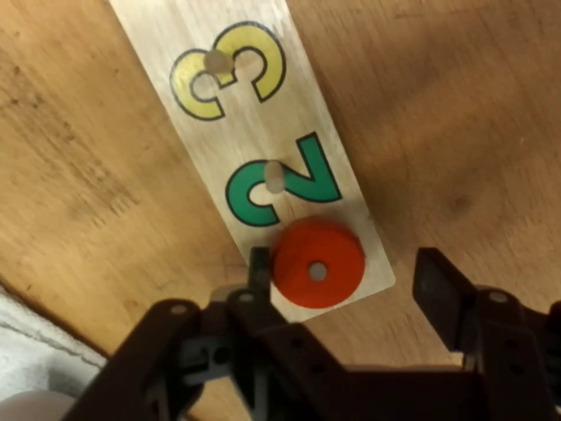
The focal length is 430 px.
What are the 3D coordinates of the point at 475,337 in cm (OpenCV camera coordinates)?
(4.7, 3.1, 10.6)

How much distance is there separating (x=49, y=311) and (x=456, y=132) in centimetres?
19.1

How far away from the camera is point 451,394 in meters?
0.089

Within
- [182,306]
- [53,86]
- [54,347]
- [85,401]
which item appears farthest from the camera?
[54,347]

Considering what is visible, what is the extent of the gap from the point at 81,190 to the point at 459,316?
148 mm

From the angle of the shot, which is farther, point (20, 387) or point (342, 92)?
point (20, 387)

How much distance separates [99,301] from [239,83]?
11.4cm

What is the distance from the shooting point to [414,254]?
18.8 centimetres

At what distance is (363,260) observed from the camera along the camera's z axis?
0.538ft

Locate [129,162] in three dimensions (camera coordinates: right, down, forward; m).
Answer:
(-0.061, -0.019, 0.170)

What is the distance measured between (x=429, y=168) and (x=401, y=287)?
55 mm

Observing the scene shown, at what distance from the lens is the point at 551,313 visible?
120 millimetres

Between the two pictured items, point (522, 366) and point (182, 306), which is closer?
point (522, 366)

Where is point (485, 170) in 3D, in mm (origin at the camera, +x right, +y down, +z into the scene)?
(83, -16, 176)

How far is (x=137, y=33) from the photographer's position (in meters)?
0.154

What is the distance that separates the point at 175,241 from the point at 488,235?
0.438 feet

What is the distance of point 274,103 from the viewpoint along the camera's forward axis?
0.163 meters

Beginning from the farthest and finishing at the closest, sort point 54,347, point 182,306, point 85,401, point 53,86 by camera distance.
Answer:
point 54,347 → point 53,86 → point 182,306 → point 85,401

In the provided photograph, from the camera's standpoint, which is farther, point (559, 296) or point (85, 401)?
point (559, 296)

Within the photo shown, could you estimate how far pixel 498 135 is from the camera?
0.172 meters

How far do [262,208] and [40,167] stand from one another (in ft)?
0.297

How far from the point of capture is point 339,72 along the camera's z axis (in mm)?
162

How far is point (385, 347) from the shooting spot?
20.2 centimetres
